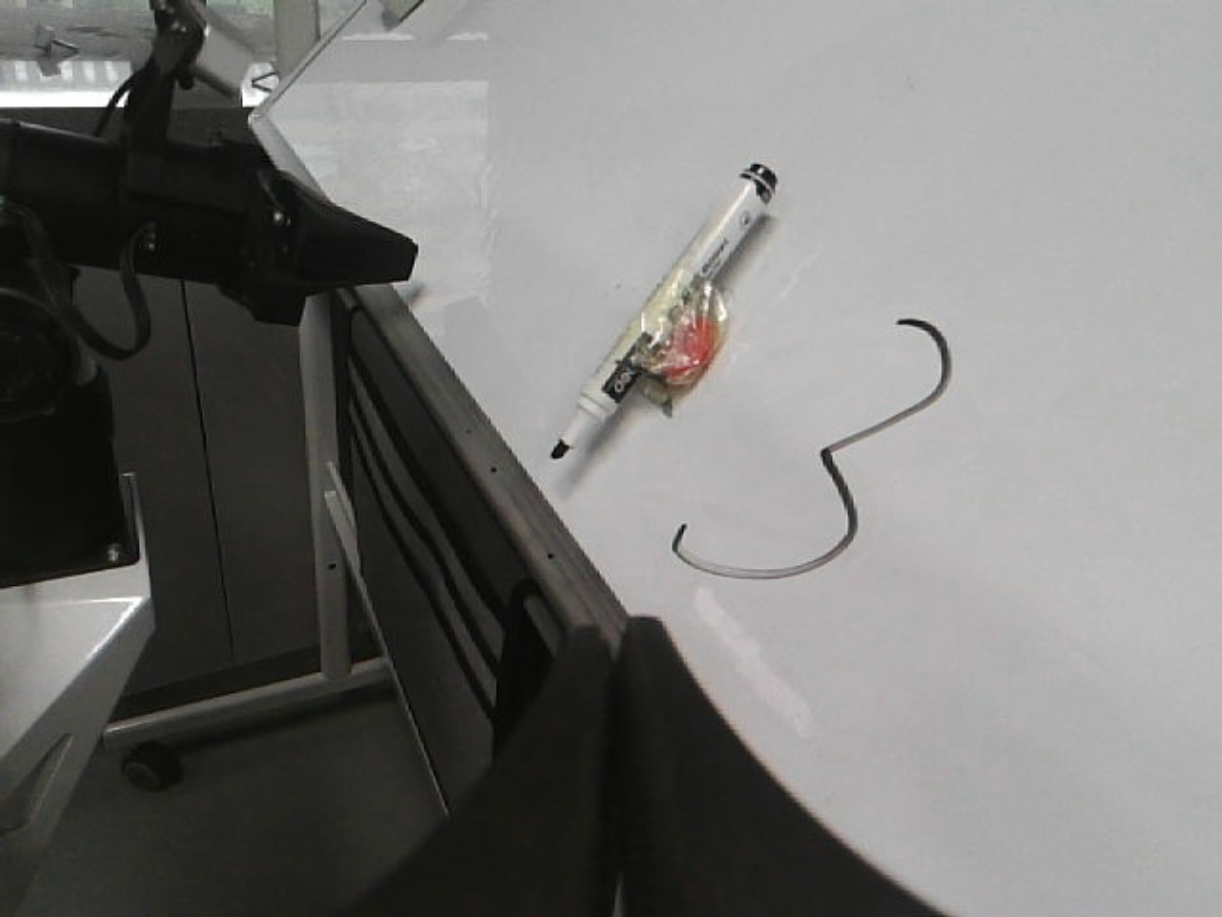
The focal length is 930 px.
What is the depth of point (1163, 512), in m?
0.233
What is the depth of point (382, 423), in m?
0.556
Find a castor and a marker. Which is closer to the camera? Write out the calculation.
Castor: pixel (151, 767), depth ≈ 123.8 cm
Marker: pixel (718, 237), depth ≈ 35.4 cm
Compare the depths: 35.4 < 123.8
Closer to the camera: marker
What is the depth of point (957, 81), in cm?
35.1
